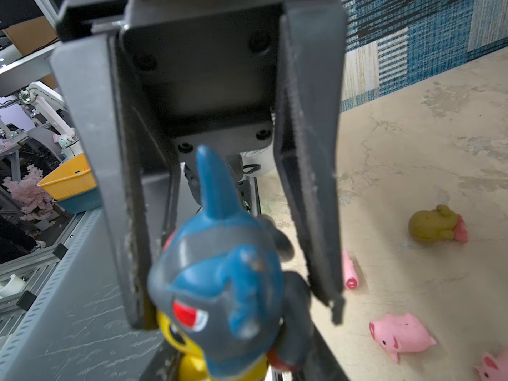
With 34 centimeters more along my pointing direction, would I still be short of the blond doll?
no
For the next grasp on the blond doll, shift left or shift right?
right
